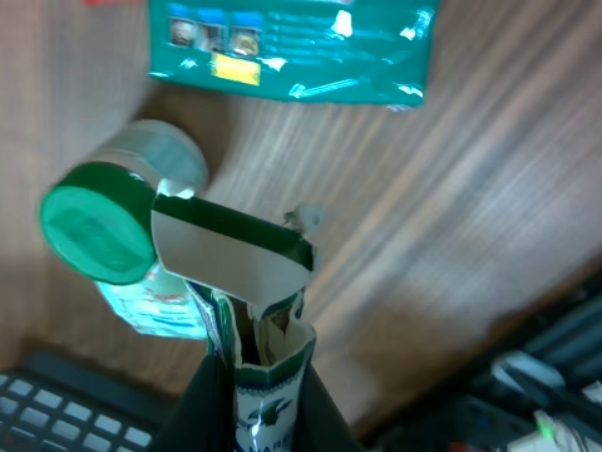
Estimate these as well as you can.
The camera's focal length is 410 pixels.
camera-nearest of the spot at pixel [88, 222] and the spot at pixel [16, 279]: The spot at pixel [88, 222]
camera-to-spot at pixel [470, 426] distance: 0.330 m
closer one (the spot at pixel [210, 359], the spot at pixel [597, 350]): The spot at pixel [210, 359]
